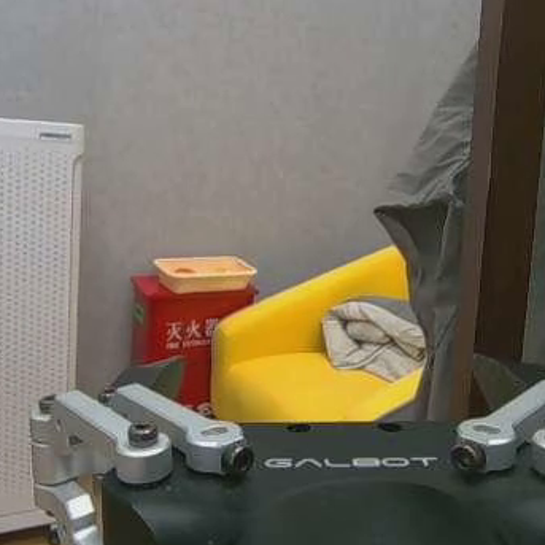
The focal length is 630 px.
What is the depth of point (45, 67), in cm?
174.3
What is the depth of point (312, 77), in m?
2.132
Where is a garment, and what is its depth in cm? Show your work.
Position in the image: (371, 334)
Opposite edges: (374, 297), (374, 374)
Apparent span = 374 - 297 = 77 px
Real span ~ 23.7 cm
Depth = focal length * real span / apparent span = 630 * 23.7 / 77 = 193.9 cm
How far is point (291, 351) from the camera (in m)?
1.995
